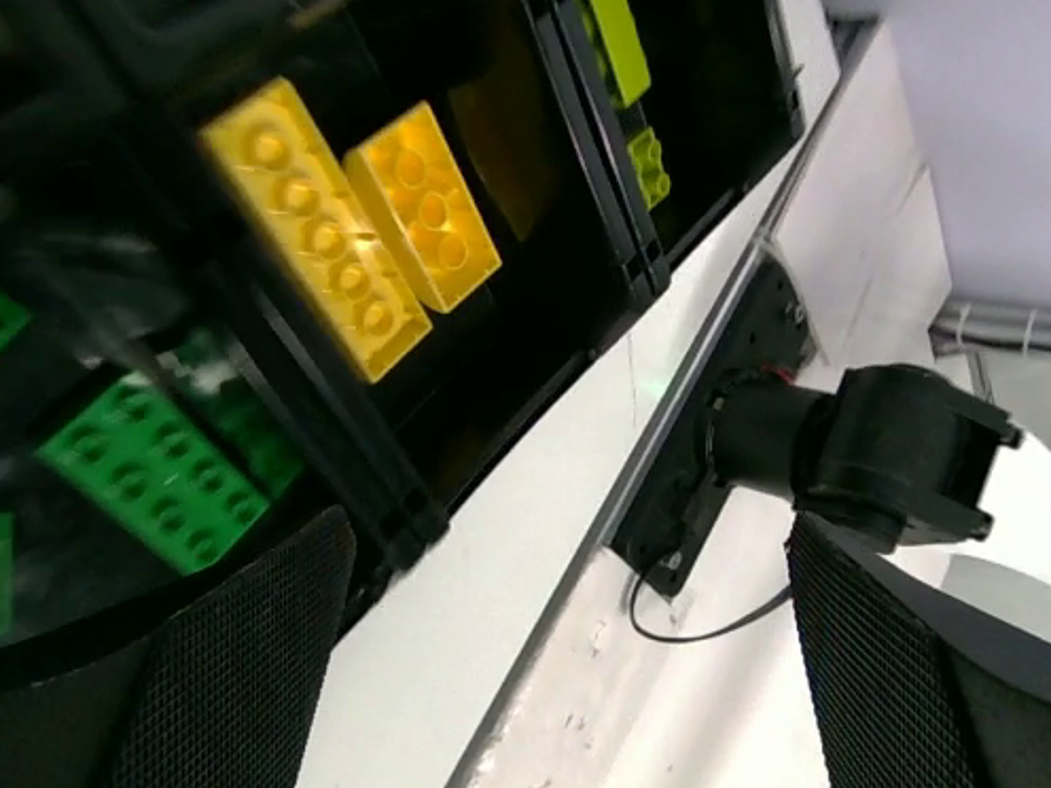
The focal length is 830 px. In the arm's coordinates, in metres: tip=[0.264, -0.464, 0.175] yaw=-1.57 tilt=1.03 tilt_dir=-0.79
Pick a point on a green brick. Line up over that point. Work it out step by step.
Green brick: pixel (132, 452)
Where the gripper would land: (312, 441)
Offset right in the image ≈ -0.019 m
Offset up in the image ≈ -0.011 m
Image right, in the arm's axes = (cos(yaw), sin(yaw)) = (cos(-1.57), sin(-1.57)) = (0.001, -1.000)
Image up, in the arm's axes = (-sin(yaw), cos(yaw)) = (1.000, 0.001)
Move = offset right × image right + offset up × image up = -0.019 × (0.001, -1.000) + (-0.011) × (1.000, 0.001) = (-0.011, 0.019) m
New position = tip + move = (0.264, -0.464) + (-0.011, 0.019) = (0.253, -0.445) m
Distance to move = √((-0.011)² + 0.019²) = 0.022 m
Already lined up (within 0.02 m)? 0.022 ≥ 0.02, so no
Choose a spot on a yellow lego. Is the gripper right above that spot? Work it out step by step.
Yellow lego: pixel (412, 187)
Where the gripper would land: (312, 441)
Offset right in the image ≈ 0.072 m
Offset up in the image ≈ 0.064 m
Image right, in the arm's axes = (cos(yaw), sin(yaw)) = (cos(-1.57), sin(-1.57)) = (0.001, -1.000)
Image up, in the arm's axes = (-sin(yaw), cos(yaw)) = (1.000, 0.001)
Move = offset right × image right + offset up × image up = 0.072 × (0.001, -1.000) + 0.064 × (1.000, 0.001) = (0.064, -0.072) m
New position = tip + move = (0.264, -0.464) + (0.064, -0.072) = (0.328, -0.536) m
Distance to move = √(0.064² + (-0.072)²) = 0.096 m
Lined up (within 0.02 m)? 0.096 ≥ 0.02, so no
